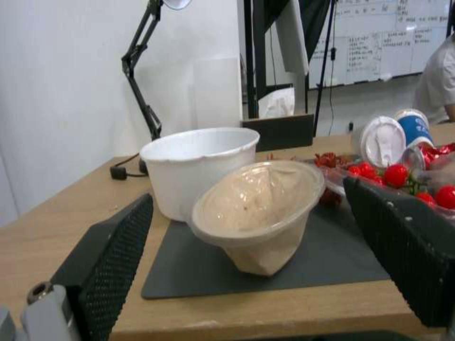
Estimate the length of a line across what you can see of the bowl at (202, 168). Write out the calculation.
True size ~ 17.4 cm
Endpoints: (152, 186), (255, 150)
Size in the image = sqrt((255 - 152)**2 + (186 - 150)**2) = 109 px
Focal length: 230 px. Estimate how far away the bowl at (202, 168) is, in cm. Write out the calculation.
Distance from the camera = focal length * true size / size in the image = 230 * 17.4 / 109 = 36.7 cm
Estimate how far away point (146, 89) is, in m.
0.80
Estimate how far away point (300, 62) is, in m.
1.27
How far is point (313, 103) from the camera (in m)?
2.68
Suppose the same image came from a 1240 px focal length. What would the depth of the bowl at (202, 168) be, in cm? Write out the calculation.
Distance from the camera = focal length * true size / size in the image = 1240 * 17.4 / 109 = 197.9 cm
